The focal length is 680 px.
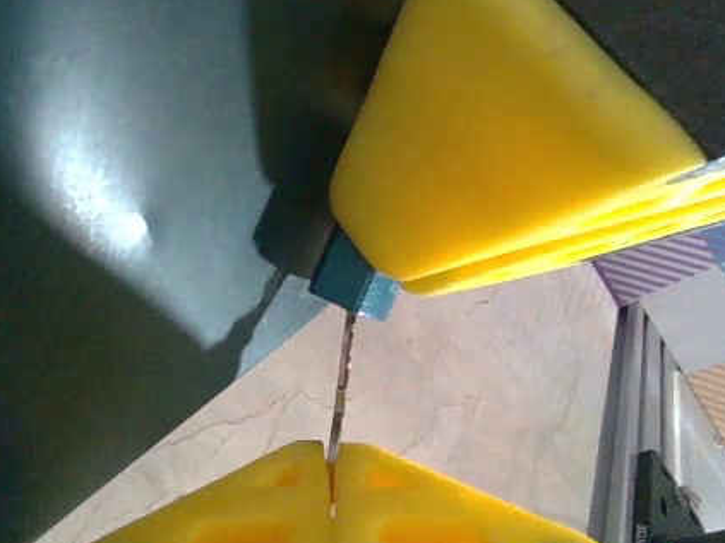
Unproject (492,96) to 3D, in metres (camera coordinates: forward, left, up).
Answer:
(0.065, -0.013, 0.017)

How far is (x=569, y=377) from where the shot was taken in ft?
1.386

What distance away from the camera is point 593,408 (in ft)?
1.420

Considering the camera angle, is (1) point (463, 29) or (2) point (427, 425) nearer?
(1) point (463, 29)

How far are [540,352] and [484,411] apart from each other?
10.0cm

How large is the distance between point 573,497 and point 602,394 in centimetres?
12.0

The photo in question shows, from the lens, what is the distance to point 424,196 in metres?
0.073

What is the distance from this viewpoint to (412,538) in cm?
7.4

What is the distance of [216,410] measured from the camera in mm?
192

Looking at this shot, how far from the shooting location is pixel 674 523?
1.381ft

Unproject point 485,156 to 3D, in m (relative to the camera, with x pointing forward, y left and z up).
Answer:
(0.067, -0.012, 0.012)

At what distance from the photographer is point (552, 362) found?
16.16 inches

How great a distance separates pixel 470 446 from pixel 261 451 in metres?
0.124

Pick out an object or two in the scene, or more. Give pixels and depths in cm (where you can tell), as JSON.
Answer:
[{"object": "padlock", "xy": [353, 286], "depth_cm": 8.6}, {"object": "key", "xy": [340, 389]}, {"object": "tin", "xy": [14, 194]}]

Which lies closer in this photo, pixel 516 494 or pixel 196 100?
pixel 196 100

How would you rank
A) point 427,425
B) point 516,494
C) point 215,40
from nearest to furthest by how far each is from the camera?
point 215,40, point 427,425, point 516,494

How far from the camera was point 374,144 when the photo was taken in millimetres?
75
